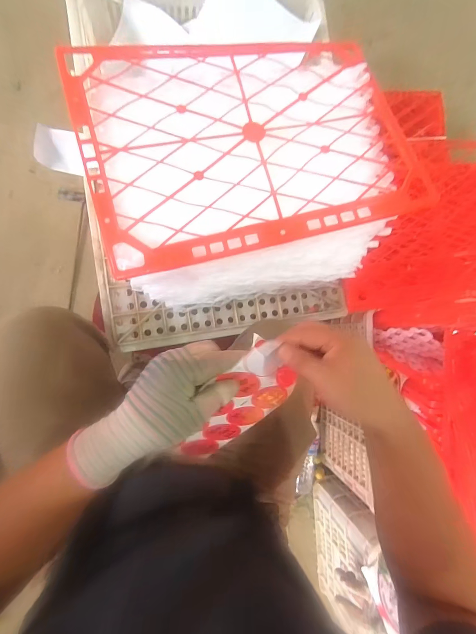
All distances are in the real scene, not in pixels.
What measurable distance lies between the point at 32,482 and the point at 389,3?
72.28 inches

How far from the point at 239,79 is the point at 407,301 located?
21.05 inches

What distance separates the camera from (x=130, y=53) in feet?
1.247

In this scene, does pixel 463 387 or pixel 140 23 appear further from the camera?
pixel 140 23

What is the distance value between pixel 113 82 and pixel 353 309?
22.63 inches

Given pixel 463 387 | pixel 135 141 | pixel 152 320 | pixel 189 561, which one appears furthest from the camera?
pixel 152 320

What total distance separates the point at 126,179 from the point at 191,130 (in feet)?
0.335

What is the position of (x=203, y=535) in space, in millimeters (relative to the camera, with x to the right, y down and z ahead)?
(-34, 216, 301)

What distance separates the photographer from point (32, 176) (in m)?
0.852

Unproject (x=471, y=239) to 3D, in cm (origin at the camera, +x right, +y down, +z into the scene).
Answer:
(51.3, -17.1, 66.8)

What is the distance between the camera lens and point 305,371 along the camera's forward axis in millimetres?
277

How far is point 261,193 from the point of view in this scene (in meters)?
0.372

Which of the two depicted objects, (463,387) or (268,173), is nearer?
(268,173)

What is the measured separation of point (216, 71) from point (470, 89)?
1.484 meters

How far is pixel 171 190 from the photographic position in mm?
361

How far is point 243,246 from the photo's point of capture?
372 millimetres

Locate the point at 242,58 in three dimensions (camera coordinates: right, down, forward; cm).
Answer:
(0.6, -34.2, 40.3)

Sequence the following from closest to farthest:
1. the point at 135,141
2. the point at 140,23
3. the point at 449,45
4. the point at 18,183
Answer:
the point at 135,141 → the point at 140,23 → the point at 18,183 → the point at 449,45

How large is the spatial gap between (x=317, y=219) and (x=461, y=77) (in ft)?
4.953

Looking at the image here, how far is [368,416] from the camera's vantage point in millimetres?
256

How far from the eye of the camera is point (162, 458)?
44.5 cm

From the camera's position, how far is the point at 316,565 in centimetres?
90.2

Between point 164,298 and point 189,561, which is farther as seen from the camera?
point 164,298
